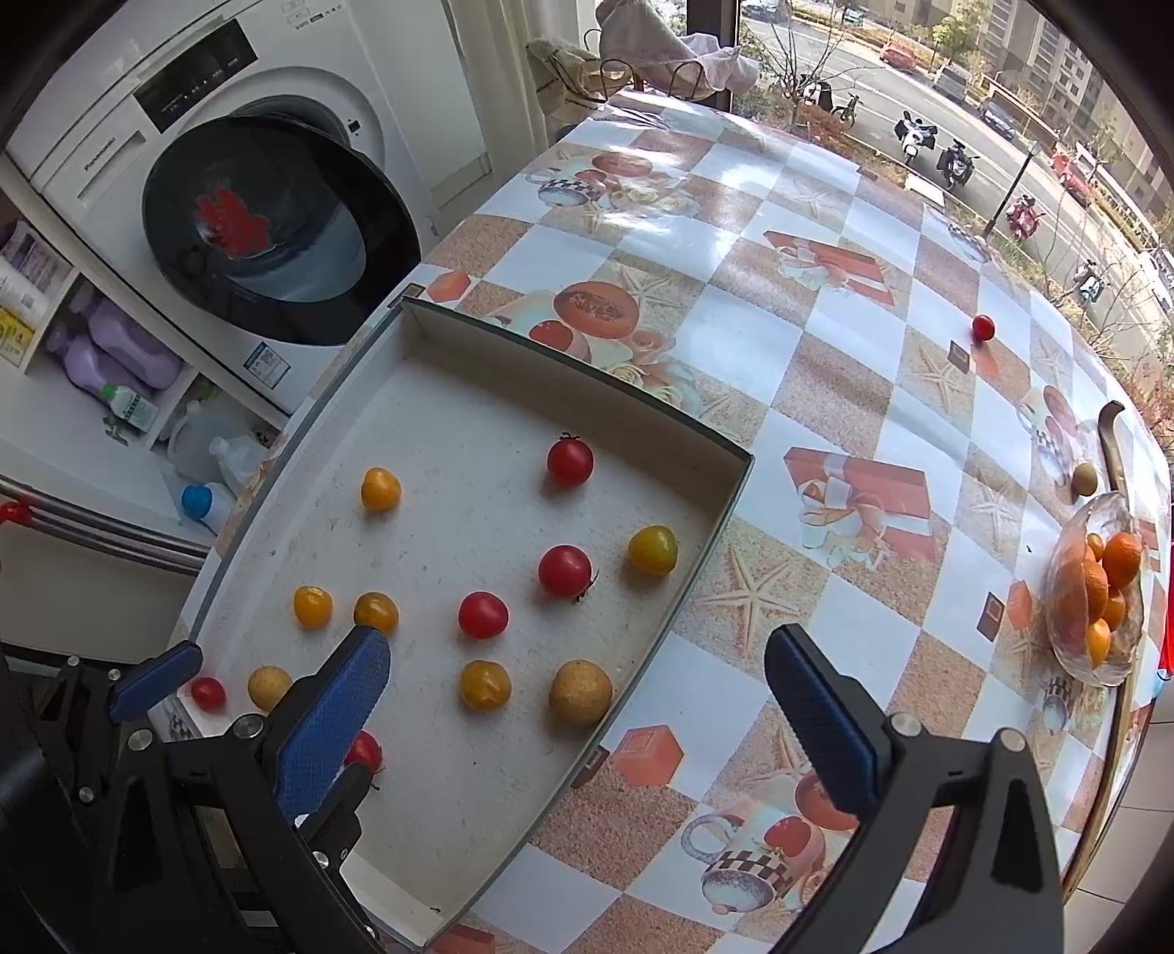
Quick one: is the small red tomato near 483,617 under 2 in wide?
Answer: yes
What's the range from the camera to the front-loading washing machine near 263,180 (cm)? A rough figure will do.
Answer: 33 cm
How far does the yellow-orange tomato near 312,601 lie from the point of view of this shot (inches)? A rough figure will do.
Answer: 8 in
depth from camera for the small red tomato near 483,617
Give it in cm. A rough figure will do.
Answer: 19 cm
